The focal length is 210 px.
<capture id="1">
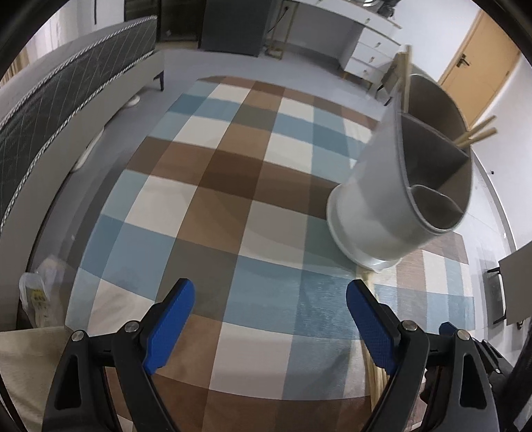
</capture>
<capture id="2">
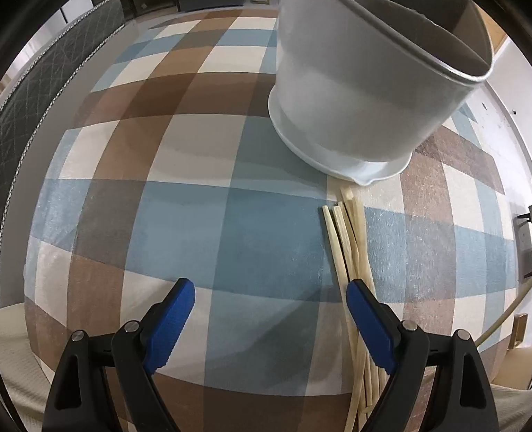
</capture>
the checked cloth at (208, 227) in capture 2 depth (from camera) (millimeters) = 126
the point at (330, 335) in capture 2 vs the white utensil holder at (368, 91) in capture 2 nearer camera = white utensil holder at (368, 91) in capture 2
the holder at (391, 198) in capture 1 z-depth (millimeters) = 136
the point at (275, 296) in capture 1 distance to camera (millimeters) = 183
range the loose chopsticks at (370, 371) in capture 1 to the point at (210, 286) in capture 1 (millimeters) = 183
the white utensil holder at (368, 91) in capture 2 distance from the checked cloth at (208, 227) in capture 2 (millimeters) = 110
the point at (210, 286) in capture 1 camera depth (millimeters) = 176
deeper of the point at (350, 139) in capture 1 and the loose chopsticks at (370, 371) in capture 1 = point at (350, 139) in capture 1
